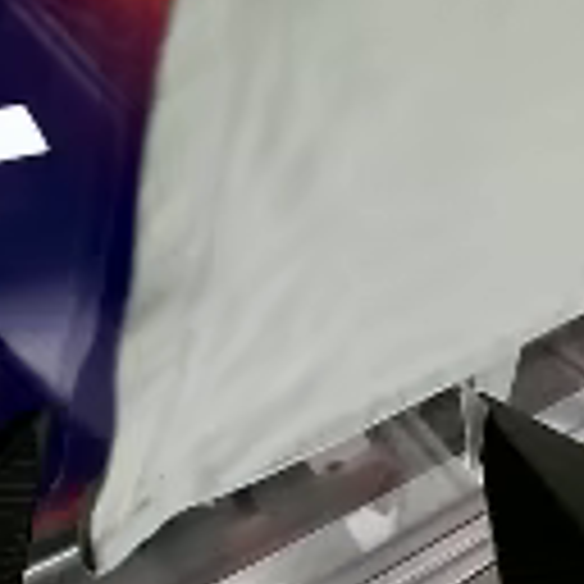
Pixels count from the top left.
I'd like the distance from the camera to the spot at pixel (66, 248). Say it as you would aloud.
Answer:
One hundred seventy-nine millimetres.
Checking: how far is the spot at pixel (38, 107) from my camera right now? Say it as you would aloud.
Answer:
One hundred fifty-one millimetres.
Which is at a greater distance from the camera, the spot at pixel (88, 248) or the spot at pixel (47, 116)?
Answer:
The spot at pixel (88, 248).
Say how far the spot at pixel (321, 216) is from the spot at pixel (66, 248). Say it as you would aloud.
Answer:
Sixty-nine millimetres.
